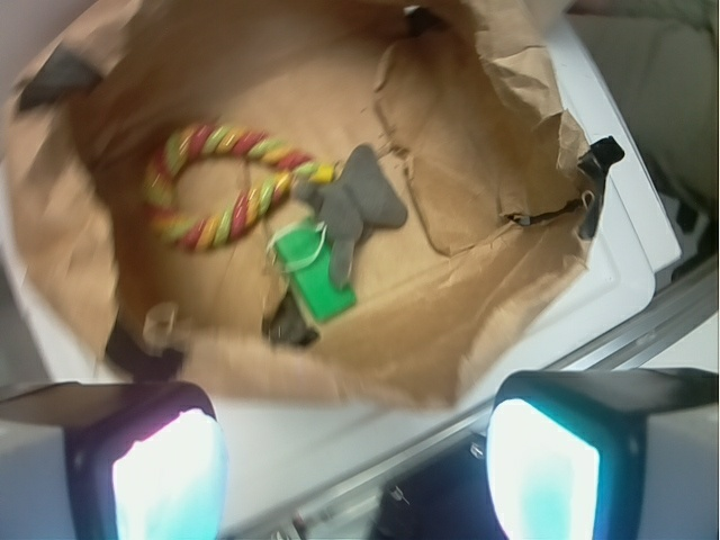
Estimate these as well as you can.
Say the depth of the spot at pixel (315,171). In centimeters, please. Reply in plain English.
The distance from the camera to the spot at pixel (315,171) is 24.0 cm.
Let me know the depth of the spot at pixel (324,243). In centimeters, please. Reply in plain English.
In this image, the depth of the spot at pixel (324,243) is roughly 22.2 cm.
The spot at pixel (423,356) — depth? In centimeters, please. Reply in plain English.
From where the picture was taken, the spot at pixel (423,356) is about 17.4 cm away.
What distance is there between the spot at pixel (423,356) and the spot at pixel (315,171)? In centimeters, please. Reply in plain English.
The segment joining the spot at pixel (423,356) and the spot at pixel (315,171) has a length of 13.6 cm.
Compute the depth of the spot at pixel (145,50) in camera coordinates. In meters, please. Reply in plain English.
The spot at pixel (145,50) appears at a camera distance of 0.186 m.
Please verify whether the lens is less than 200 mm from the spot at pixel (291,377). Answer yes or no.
Yes.
